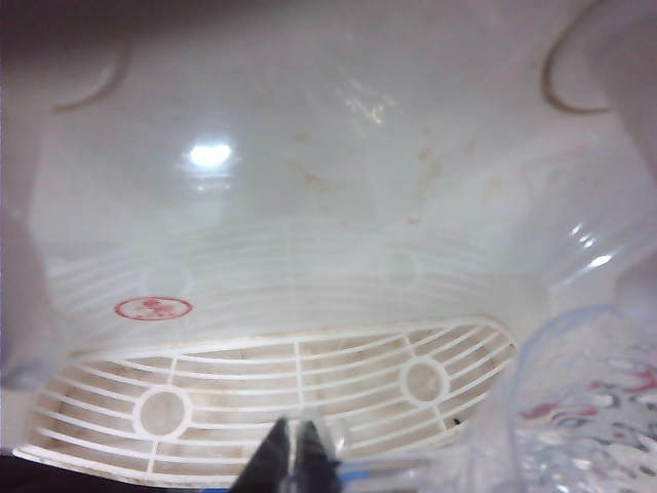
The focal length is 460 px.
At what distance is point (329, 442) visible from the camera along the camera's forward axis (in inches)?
8.24

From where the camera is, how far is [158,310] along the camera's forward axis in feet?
0.572

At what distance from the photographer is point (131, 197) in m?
0.105

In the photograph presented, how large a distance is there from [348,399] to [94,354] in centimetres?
11.5

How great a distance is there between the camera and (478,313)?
233 millimetres

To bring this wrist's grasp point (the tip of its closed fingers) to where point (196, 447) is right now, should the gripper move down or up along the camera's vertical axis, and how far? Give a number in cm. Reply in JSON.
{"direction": "down", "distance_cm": 4.8}

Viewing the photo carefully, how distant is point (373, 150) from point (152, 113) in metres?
0.044

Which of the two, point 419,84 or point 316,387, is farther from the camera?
point 316,387

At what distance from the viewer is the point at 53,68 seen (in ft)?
0.234

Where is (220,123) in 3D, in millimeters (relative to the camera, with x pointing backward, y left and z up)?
(-87, 22, 23)

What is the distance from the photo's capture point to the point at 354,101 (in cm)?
8.6

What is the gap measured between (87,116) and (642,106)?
0.099 meters

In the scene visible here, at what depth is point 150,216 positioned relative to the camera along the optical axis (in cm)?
11.4

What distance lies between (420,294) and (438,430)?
69 mm

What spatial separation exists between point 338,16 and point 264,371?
0.178 metres

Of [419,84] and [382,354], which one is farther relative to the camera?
[382,354]

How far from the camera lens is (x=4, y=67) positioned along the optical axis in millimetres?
69

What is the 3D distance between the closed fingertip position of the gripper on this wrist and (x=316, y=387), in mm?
126

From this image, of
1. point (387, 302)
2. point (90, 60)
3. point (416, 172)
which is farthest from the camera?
point (387, 302)

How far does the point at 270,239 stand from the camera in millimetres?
134

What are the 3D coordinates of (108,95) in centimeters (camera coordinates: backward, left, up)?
(-7.8, 3.8, 2.5)

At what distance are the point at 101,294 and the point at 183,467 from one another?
90mm

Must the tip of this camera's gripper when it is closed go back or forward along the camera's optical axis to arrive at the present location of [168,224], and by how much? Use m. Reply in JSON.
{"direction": "forward", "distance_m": 0.024}

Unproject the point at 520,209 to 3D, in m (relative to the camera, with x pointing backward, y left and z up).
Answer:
(-0.134, -0.053, 0.011)

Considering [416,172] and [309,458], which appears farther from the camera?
[416,172]

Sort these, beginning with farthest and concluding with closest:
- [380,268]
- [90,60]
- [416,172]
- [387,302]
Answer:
[387,302] → [380,268] → [416,172] → [90,60]

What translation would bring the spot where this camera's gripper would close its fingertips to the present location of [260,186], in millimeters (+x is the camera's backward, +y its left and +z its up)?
(-13, 9, 52)
